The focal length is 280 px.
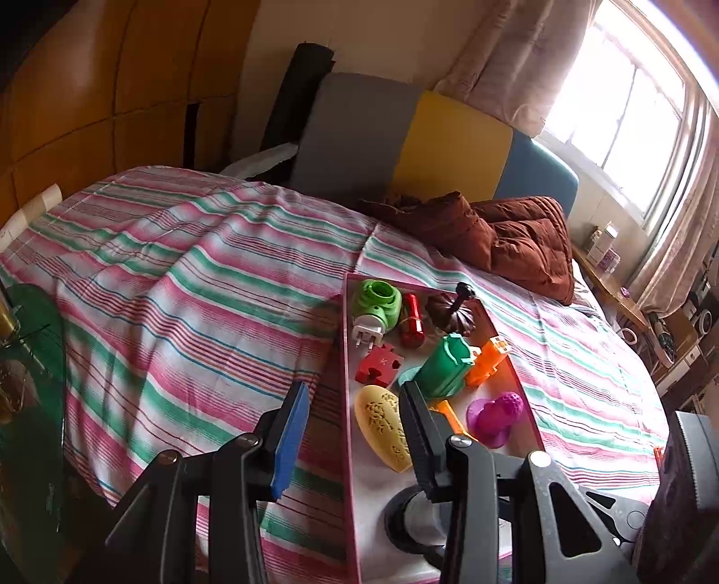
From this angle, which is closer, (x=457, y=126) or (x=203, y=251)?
(x=203, y=251)

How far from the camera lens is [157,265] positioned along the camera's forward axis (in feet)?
0.935

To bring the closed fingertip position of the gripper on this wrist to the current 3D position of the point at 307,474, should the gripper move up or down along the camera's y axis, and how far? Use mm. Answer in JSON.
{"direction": "down", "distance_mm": 81}

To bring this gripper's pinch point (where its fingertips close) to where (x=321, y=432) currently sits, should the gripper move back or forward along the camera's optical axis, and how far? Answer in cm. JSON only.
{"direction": "forward", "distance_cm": 7.0}

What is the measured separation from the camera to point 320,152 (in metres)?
0.898

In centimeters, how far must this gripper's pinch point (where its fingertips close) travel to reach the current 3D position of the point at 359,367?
10.6

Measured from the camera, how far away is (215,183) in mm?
478

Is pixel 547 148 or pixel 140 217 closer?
pixel 140 217

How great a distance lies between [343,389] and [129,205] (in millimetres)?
515

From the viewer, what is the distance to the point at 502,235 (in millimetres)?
552

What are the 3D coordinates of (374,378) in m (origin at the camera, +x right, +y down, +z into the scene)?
(0.019, 0.056, 0.239)

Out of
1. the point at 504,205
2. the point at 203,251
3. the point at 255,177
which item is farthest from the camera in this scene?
the point at 255,177

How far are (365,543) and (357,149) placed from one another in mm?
1047

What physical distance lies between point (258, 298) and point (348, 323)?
10.3cm

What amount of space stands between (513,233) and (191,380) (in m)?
0.661

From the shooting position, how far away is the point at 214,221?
37.2 centimetres

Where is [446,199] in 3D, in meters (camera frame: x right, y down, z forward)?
(0.167, -0.205, 0.445)

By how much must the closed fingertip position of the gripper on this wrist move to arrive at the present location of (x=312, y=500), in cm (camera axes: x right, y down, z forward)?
(-2.8, 9.5, 2.9)

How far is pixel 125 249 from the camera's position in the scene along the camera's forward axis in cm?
28.6

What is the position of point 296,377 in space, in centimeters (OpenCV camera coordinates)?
(-4.9, 5.5, 22.9)

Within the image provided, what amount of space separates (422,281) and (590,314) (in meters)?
0.568

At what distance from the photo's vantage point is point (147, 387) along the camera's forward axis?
0.171m

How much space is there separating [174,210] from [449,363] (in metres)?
0.451

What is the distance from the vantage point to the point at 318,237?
0.407 meters

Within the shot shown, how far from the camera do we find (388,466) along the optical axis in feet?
0.622

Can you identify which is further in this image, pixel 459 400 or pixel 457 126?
pixel 457 126

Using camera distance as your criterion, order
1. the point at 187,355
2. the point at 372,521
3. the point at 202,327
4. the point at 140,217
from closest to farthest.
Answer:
the point at 372,521 → the point at 187,355 → the point at 202,327 → the point at 140,217
